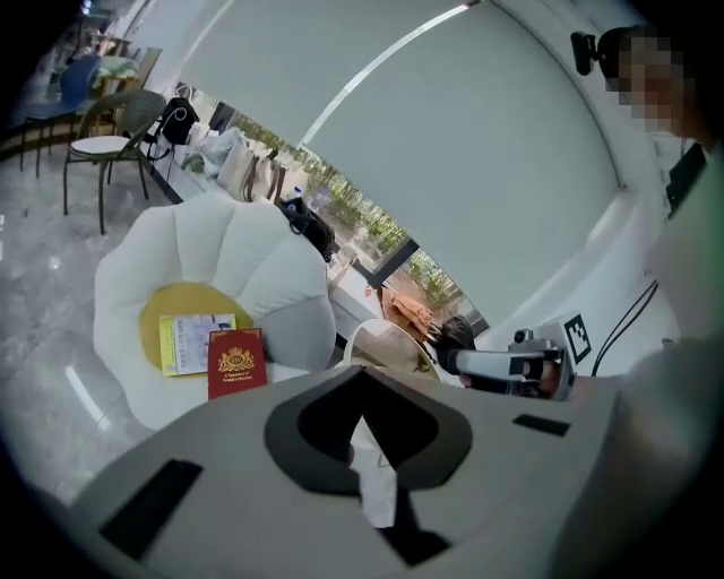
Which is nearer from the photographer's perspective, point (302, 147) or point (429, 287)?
point (302, 147)

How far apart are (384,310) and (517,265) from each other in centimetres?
91.1

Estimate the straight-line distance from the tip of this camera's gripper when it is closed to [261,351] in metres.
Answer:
0.49

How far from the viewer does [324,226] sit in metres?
0.62

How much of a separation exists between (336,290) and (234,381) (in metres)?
0.60

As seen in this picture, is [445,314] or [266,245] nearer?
[266,245]

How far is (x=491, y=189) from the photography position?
703 millimetres

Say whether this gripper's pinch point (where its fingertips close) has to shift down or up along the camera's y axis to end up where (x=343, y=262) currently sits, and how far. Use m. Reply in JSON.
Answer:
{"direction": "up", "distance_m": 0.175}

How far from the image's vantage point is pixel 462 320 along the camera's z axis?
105.3cm

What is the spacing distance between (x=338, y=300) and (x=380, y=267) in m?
0.35

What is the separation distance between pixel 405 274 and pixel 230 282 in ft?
3.74

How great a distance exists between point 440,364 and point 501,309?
59.2cm

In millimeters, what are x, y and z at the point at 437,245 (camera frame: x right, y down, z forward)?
(418, -230, 890)

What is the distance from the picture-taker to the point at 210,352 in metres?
0.39

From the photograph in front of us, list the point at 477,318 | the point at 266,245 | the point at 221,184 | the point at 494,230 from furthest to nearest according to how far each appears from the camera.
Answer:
1. the point at 477,318
2. the point at 494,230
3. the point at 221,184
4. the point at 266,245

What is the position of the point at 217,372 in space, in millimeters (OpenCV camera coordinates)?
(-402, 239, 362)

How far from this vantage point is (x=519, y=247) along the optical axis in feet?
2.65

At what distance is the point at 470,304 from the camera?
52.18 inches

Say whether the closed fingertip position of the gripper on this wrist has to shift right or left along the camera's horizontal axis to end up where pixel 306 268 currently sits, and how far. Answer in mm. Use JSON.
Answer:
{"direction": "left", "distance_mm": 202}

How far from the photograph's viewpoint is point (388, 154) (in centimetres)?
71.0

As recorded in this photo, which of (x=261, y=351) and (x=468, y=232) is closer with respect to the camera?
(x=261, y=351)

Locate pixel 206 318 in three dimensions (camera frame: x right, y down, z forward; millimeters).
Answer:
(-525, 106, 455)

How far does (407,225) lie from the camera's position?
0.86m

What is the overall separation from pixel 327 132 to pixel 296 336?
3.162ft

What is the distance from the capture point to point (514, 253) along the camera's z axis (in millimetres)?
834

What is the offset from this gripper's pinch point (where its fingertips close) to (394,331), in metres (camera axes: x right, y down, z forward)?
(0.155, 0.174, 0.731)

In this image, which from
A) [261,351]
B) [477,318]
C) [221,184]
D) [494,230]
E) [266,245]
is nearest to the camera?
[261,351]
